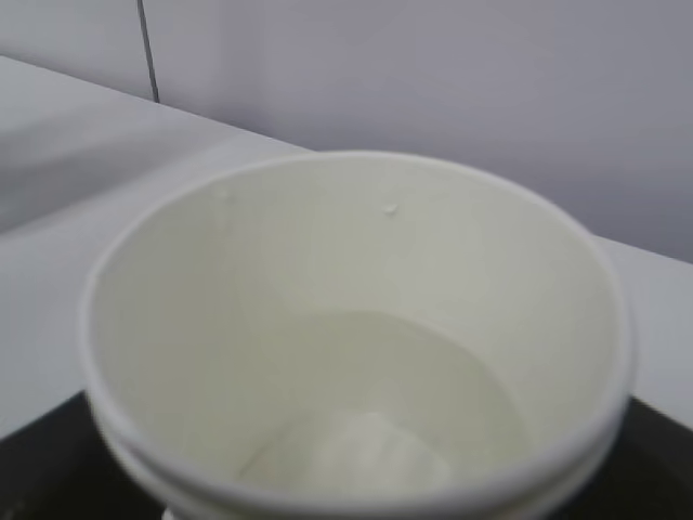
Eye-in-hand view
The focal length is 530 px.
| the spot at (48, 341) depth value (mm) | 186 |
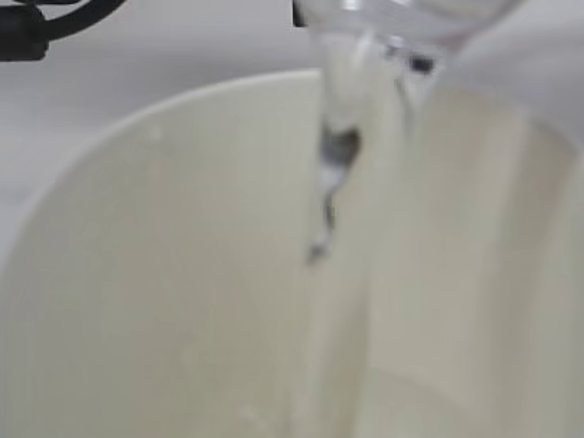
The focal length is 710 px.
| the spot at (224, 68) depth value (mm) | 342 |
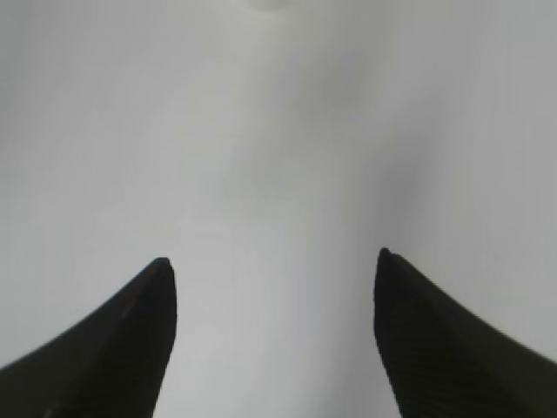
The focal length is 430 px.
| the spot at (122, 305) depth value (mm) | 91 |
